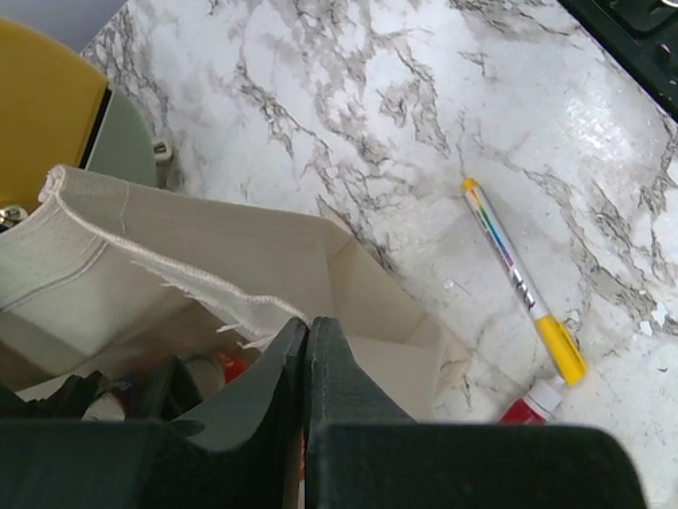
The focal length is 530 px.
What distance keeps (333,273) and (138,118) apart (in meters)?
0.19

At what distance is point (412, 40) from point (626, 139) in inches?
6.36

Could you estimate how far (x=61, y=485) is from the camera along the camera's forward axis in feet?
0.10

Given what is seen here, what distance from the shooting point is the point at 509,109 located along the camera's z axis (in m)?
0.35

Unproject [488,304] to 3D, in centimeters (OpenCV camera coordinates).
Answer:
(9.6, 3.2, 33.9)

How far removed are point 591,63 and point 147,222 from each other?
288mm

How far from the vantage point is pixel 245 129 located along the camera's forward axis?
436 mm

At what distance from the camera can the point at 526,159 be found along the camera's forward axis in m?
0.34

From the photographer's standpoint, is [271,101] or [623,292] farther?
[271,101]

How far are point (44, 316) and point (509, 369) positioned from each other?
0.26 m

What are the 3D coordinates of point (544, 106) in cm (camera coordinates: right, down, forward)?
(13.2, -9.5, 34.1)

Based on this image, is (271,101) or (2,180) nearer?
(2,180)

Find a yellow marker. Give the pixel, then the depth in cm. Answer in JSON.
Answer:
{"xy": [513, 274], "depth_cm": 32.7}

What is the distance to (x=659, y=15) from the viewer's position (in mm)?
315

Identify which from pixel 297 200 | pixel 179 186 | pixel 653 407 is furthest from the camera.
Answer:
pixel 179 186

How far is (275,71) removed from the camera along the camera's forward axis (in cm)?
43.0

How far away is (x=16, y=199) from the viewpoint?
34.0 cm

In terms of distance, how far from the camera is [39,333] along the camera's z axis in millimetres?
232
